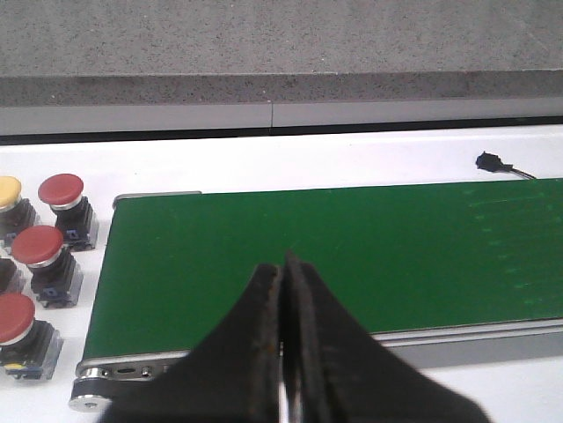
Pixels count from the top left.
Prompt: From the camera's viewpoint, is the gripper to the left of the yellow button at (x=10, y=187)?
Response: No

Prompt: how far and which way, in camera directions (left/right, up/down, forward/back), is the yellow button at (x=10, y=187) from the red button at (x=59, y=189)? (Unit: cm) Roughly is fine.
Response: Left: 4 centimeters, up: 0 centimeters, back: 0 centimeters

